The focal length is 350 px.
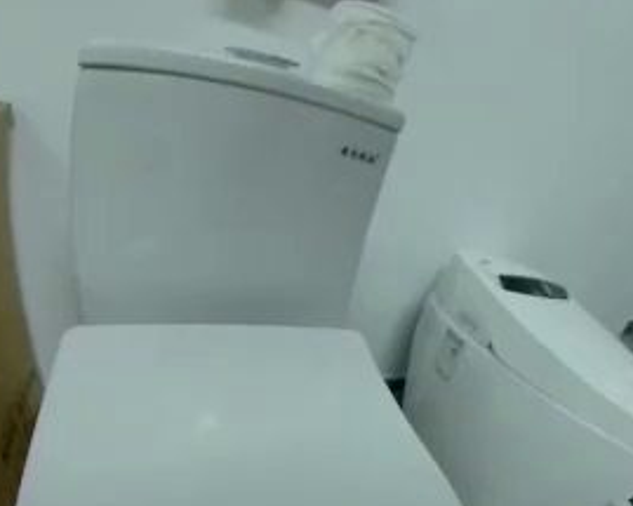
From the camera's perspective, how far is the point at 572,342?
54.0cm

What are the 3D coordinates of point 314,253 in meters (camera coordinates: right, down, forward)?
(-0.003, 0.000, 0.465)

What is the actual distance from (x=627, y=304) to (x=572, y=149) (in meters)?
0.969

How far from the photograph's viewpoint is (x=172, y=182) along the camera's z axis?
39.9 cm

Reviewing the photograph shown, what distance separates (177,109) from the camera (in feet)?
1.241

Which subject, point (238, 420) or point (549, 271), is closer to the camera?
point (238, 420)

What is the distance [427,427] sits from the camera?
2.404 feet

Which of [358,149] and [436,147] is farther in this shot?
[436,147]

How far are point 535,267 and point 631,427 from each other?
2.230 feet

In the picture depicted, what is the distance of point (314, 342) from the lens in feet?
1.415

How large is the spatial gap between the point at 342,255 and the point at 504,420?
16.79 inches

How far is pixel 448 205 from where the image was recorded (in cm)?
82.2

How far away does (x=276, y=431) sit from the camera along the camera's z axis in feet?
0.977

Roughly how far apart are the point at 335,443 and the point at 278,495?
7.7 cm

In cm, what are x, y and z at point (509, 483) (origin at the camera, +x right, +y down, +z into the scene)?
(36.8, 44.1, 52.2)

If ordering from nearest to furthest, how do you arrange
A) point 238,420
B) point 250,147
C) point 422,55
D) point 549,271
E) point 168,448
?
point 168,448 < point 238,420 < point 250,147 < point 422,55 < point 549,271

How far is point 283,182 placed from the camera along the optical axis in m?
0.429
